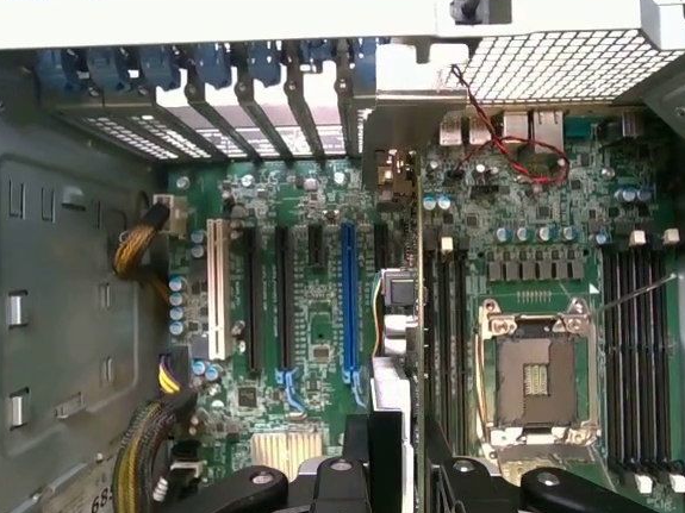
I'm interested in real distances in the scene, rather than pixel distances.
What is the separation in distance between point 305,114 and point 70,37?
0.094m

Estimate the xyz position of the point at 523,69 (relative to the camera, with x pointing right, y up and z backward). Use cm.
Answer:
(8.3, 8.6, -21.2)

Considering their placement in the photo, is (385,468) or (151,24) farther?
(151,24)

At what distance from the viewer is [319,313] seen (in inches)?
11.72

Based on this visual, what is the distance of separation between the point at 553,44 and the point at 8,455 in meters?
0.265

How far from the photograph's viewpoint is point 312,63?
187mm

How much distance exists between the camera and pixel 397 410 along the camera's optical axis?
0.119 metres

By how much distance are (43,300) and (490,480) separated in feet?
0.616

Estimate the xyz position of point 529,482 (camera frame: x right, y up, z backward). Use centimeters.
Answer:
(3.7, -4.5, -9.2)

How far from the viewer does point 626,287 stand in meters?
0.283

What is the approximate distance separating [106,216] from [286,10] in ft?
0.509

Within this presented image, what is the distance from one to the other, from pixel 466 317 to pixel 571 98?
0.139 metres

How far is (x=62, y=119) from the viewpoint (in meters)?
0.209

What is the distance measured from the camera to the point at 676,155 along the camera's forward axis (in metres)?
0.282

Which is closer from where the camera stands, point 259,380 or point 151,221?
point 151,221

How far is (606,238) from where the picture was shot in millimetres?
283

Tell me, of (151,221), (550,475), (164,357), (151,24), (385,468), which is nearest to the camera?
(550,475)

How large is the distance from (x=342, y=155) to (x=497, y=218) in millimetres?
105

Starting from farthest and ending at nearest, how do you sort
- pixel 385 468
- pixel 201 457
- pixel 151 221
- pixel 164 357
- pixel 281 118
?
pixel 201 457 > pixel 164 357 > pixel 151 221 > pixel 281 118 > pixel 385 468

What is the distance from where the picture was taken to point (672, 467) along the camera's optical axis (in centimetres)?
27.5

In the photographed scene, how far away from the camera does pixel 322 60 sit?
18.6 cm

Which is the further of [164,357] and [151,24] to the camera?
[164,357]

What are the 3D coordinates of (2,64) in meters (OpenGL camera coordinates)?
(-0.126, 0.072, -0.176)
